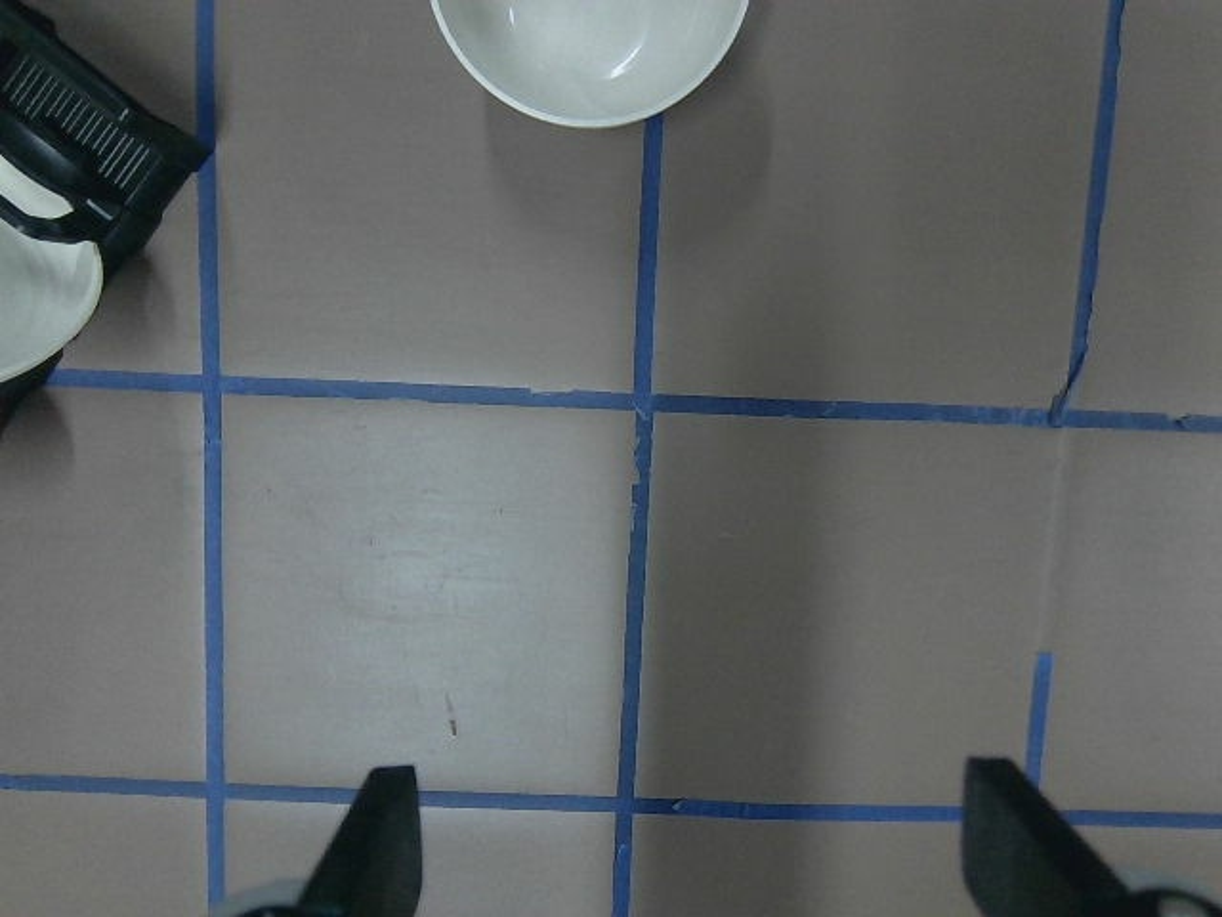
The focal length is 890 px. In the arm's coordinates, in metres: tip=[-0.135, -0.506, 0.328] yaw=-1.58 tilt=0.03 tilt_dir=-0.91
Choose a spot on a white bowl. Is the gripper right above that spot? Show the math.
White bowl: at (589, 46)
Going straight down, the gripper lands at: (630, 505)
Gap right in the image ~ -0.017 m
Gap up in the image ~ 0.244 m
Image right, in the arm's axes = (cos(yaw), sin(yaw)) = (cos(-1.58), sin(-1.58)) = (-0.009, -1.000)
Image up, in the arm's axes = (-sin(yaw), cos(yaw)) = (1.000, -0.009)
Move = gap right * image right + gap up * image up = -0.017 * (-0.009, -1.000) + 0.244 * (1.000, -0.009) = (0.244, 0.015) m
New position = tip + move = (-0.135, -0.506) + (0.244, 0.015) = (0.109, -0.491) m
Length of the move = sqrt(0.244**2 + 0.015**2) = 0.244 m
Lined up (within 0.02 m)? 0.244 >= 0.02, so no
